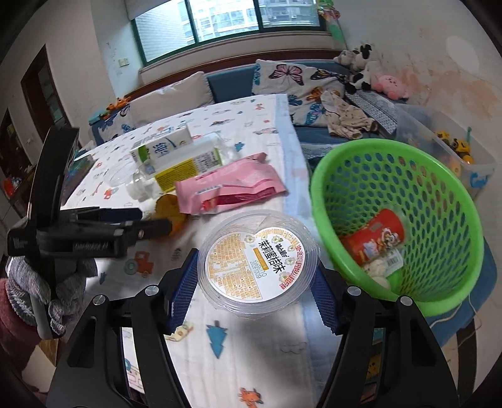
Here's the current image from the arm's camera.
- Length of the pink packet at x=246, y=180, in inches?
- 4.8 inches
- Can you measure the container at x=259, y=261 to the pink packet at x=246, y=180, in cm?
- 13.4 centimeters
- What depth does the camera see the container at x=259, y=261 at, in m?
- 0.102 meters
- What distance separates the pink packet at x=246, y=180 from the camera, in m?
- 0.223 meters
